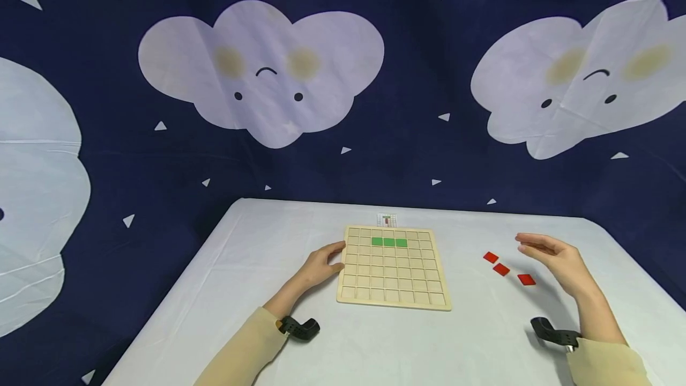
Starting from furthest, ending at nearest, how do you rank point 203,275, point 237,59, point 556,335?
1. point 203,275
2. point 237,59
3. point 556,335

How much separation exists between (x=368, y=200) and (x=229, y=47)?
0.502 metres

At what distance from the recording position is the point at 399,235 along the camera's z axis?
24.84 inches

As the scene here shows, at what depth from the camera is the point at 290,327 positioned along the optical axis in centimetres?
42.3

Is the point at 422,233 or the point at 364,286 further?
the point at 422,233

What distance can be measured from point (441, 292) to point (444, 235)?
0.166m

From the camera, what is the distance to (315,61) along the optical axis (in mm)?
474

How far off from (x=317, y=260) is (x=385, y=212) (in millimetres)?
276

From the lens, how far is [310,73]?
48.8 centimetres

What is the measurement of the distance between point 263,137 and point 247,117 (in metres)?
0.059

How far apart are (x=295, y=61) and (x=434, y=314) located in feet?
1.917

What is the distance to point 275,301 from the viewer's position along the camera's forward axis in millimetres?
444

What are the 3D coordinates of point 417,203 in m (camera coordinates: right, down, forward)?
(0.217, 0.031, 0.719)

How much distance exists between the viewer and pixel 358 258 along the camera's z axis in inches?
22.68

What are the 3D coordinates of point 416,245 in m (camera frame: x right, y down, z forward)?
(0.180, 0.137, 0.604)

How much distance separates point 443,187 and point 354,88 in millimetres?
365

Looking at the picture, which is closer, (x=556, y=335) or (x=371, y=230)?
(x=556, y=335)

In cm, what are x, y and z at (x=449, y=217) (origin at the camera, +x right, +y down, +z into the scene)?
(29.2, 7.1, 68.3)

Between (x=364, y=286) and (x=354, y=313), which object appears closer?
(x=354, y=313)

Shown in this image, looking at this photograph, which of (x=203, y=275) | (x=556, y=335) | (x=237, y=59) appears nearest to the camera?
(x=556, y=335)

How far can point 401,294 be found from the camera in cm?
50.4

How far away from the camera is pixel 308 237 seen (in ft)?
2.064

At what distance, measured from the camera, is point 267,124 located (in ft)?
1.885
